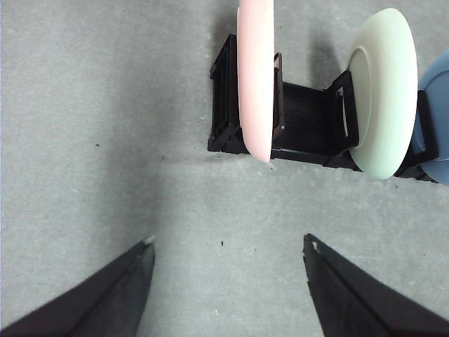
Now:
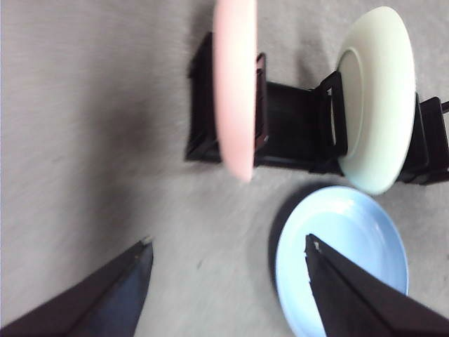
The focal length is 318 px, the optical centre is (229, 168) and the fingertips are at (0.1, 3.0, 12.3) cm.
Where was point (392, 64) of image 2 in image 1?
[397, 56]
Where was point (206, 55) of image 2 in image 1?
[228, 55]
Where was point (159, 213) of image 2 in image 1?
[185, 196]
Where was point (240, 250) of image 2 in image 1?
[260, 234]
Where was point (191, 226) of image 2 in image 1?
[214, 209]
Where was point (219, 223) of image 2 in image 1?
[240, 208]
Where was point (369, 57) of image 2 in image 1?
[376, 53]
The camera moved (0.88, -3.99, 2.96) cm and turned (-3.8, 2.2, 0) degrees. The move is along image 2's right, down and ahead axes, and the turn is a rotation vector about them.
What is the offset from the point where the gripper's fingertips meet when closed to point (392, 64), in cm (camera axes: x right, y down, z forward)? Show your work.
Same point in image 1: (397, 56)
Lens distortion: small
With the camera's turn undone = (397, 56) rotated by (3.8, -2.2, 0) degrees = (386, 34)
Parallax in y = 34 - 64 = -30 px
Pixels from centre = 34 - 168 = -134 px
Depth = (focal length × move down - pixels from centre × move ahead) / parallax = (318 × (-3.99) - (-134) × 2.96) / (-30) = (-1268.82 - (-396.64)) / (-30) = -872.18 / (-30) = 29.1 cm
Right of the camera = (x - centre x) × depth / focal length = (392 - 229) × 29.1 / 318 = 14.9 cm
Down from the camera = (y - centre y) × depth / focal length = (64 - 168) × 29.1 / 318 = -9.5 cm
Offset = (right, down, depth) - fingertips = (14.9, -9.5, 29.1) - (0.1, 3.0, 12.3) = (14.8, -12.5, 16.8) cm
Is that point where the fingertips would close? no
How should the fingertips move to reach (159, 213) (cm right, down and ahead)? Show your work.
Same point in image 1: (185, 196)
Lens distortion: small
With the camera's turn undone = (185, 196) rotated by (3.8, -2.2, 0) degrees = (173, 175)
Parallax in y = 175 - 213 = -38 px
Pixels from centre = 175 - 168 = 7 px
Depth = (focal length × move down - pixels from centre × move ahead) / parallax = (318 × (-3.99) - 7 × 2.96) / (-38) = (-1268.82 - 20.72) / (-38) = -1289.54 / (-38) = 33.9 cm
Right of the camera = (x - centre x) × depth / focal length = (159 - 229) × 33.9 / 318 = -7.5 cm
Down from the camera = (y - centre y) × depth / focal length = (213 - 168) × 33.9 / 318 = 4.8 cm
Offset = (right, down, depth) - fingertips = (-7.5, 4.8, 33.9) - (0.1, 3.0, 12.3) = (-7.6, 1.8, 21.6) cm
Is that point where the fingertips would close? no
